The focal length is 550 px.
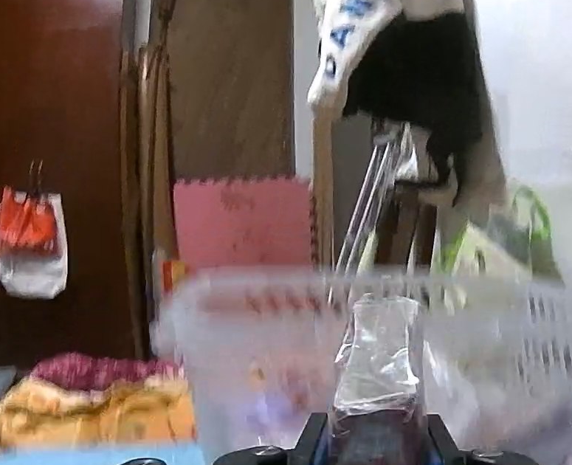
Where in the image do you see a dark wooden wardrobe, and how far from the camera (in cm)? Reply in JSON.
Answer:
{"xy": [42, 111], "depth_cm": 227.6}

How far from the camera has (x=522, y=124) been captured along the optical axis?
1255 mm

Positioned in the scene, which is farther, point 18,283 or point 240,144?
point 240,144

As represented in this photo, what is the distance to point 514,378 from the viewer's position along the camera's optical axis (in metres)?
0.282

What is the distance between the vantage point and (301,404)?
0.275 m

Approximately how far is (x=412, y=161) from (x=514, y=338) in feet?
4.374

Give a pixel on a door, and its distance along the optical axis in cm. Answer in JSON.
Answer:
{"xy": [234, 81], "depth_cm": 293.2}

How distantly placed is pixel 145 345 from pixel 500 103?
1.897 metres

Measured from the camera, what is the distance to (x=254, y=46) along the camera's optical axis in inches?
115.65

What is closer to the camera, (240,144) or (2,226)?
(2,226)

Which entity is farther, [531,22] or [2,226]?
[2,226]

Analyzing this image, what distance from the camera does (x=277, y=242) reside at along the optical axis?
2.913 metres

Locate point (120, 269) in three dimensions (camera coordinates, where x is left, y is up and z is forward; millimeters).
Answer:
(739, -150, 2377)

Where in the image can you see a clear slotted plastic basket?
[256,369]

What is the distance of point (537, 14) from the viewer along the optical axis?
115.2cm

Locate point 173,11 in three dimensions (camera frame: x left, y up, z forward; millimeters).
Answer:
(650, 1228, 2851)

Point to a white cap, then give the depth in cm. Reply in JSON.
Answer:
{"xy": [396, 22], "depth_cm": 135.5}

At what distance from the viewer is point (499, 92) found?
1.342m

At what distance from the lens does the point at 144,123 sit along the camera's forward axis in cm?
269.1

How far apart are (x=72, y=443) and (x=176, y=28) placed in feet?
7.986

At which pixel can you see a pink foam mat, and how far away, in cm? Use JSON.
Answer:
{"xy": [241, 221], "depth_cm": 287.6}

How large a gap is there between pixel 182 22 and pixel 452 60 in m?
1.907
